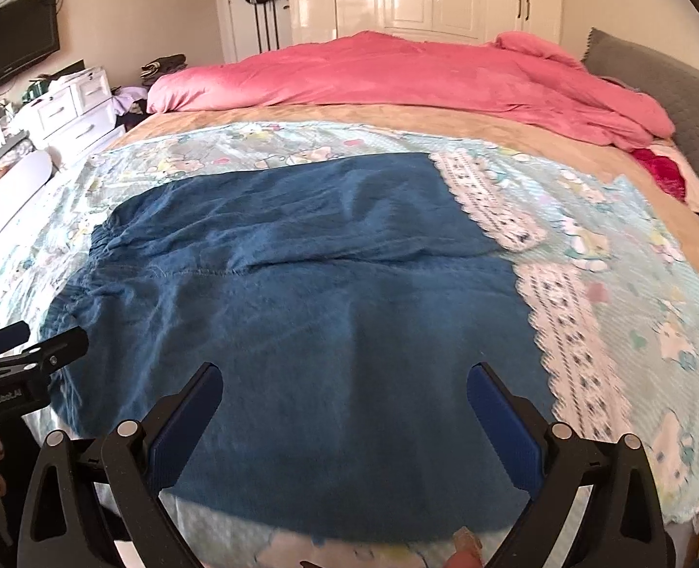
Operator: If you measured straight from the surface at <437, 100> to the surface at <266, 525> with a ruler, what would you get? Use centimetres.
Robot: roughly 79.1 centimeters
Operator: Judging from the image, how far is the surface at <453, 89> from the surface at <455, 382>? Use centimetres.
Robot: roughly 70.5 centimeters
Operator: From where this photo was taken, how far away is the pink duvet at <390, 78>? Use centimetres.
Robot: roughly 58.4 centimeters
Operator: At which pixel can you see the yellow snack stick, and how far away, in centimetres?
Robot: no yellow snack stick in this image
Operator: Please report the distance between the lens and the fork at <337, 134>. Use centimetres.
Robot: no fork in this image
